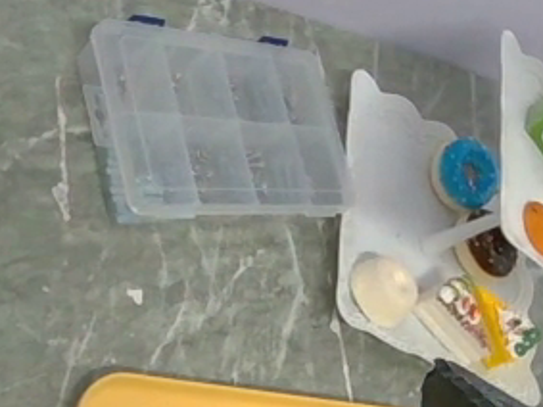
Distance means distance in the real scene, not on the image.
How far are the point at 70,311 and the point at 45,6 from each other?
219 millimetres

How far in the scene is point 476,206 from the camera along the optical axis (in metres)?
0.780

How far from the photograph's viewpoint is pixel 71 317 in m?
0.499

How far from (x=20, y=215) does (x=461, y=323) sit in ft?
1.229

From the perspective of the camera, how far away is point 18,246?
0.495 metres

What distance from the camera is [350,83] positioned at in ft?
2.529

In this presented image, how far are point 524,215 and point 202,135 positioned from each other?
0.788 feet

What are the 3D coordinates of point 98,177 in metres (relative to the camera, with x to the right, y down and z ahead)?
(-0.116, -0.017, 0.553)

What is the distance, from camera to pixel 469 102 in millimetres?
894

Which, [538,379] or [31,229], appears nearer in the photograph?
[31,229]

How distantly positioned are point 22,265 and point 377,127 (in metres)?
0.374

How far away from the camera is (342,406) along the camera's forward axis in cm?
60.5

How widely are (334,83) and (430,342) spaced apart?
0.801ft

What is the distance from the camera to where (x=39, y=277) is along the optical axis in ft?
1.627

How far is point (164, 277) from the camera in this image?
1.822 ft

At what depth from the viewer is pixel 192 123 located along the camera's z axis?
0.571 metres

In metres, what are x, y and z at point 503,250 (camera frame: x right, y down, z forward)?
(0.215, 0.045, 0.781)

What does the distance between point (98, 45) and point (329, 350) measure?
278mm

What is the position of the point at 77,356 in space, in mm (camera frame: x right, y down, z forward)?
(-118, 93, 491)
